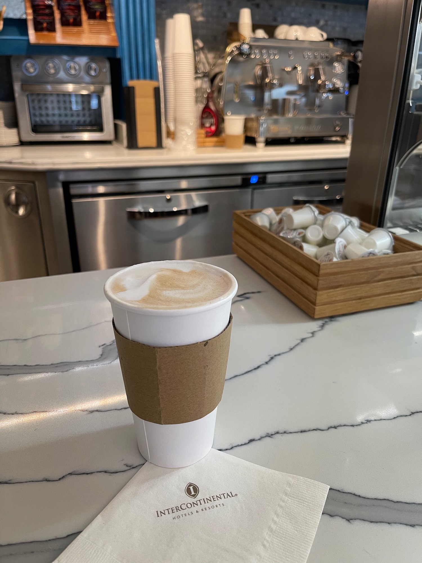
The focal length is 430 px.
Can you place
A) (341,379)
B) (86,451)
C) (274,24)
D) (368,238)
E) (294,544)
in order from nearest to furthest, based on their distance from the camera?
1. (294,544)
2. (86,451)
3. (341,379)
4. (368,238)
5. (274,24)

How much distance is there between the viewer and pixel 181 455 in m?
0.42

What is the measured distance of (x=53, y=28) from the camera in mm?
1927

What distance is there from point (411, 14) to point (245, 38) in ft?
4.98

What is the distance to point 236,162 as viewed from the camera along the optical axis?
1944 millimetres

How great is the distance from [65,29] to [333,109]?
4.63ft

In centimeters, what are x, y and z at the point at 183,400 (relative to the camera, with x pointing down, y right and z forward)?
(11, -3, 40)

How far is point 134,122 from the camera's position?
6.47ft

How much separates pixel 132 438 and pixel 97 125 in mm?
2044

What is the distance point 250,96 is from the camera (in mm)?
2152

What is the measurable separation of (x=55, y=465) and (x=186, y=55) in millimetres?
1871

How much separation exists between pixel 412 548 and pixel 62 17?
2.27m

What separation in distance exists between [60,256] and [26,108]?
80 centimetres

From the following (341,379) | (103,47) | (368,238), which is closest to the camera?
(341,379)

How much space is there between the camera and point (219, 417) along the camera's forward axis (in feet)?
1.65

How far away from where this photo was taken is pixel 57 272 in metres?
1.89

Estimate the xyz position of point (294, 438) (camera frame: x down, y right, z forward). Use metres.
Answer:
(0.17, 0.09, 0.47)

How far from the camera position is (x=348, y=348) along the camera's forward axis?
65 centimetres

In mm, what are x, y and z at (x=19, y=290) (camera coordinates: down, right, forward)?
(17, -373, 830)

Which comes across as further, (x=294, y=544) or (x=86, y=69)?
(x=86, y=69)

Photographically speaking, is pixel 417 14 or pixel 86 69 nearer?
pixel 417 14

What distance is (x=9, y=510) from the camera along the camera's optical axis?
0.39 m

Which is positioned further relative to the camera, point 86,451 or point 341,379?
point 341,379
